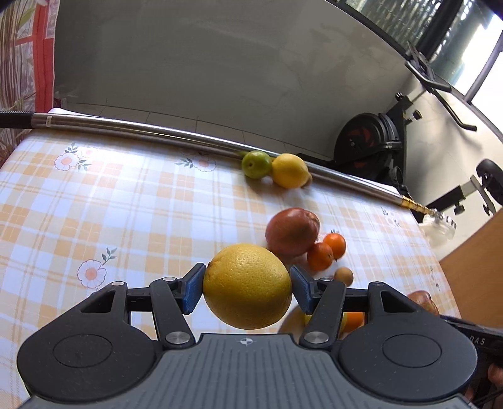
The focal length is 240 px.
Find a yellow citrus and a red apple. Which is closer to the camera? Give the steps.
Yellow citrus: pixel (247, 285), depth ≈ 12.0 cm
Red apple: pixel (292, 231), depth ≈ 26.8 cm
Comparison: 12.0 < 26.8
Answer: yellow citrus
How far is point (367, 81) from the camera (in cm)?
120.8
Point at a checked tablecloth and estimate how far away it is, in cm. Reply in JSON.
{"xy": [110, 204], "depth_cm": 24.9}
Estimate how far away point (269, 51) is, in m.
1.07
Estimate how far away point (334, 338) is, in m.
0.06
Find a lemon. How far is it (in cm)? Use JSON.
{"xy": [289, 170], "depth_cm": 36.2}
